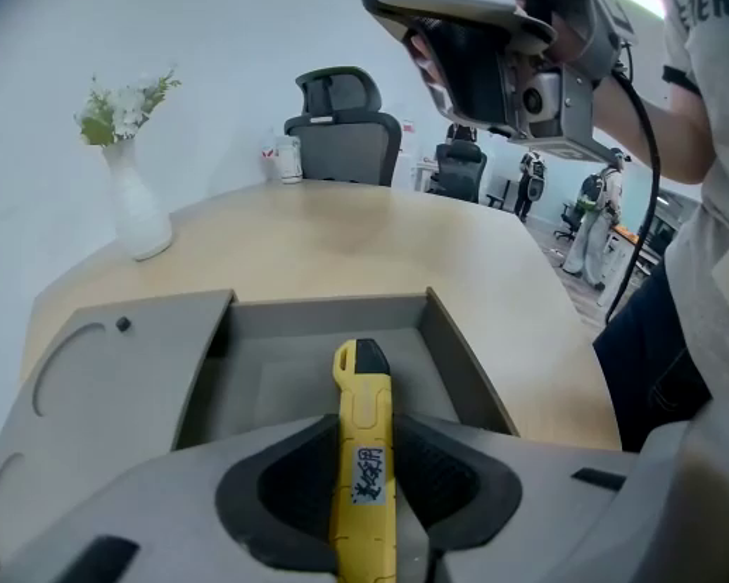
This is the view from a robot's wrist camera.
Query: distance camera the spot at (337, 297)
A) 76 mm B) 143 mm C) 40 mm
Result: B) 143 mm
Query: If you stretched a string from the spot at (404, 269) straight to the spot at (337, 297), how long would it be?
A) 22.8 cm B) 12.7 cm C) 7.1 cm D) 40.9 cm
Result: B) 12.7 cm
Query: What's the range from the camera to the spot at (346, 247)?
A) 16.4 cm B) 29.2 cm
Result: B) 29.2 cm
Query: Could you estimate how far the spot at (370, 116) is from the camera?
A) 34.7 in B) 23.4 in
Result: B) 23.4 in
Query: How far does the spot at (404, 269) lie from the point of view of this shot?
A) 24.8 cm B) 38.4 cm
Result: A) 24.8 cm
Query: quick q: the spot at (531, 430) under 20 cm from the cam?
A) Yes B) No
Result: A) Yes
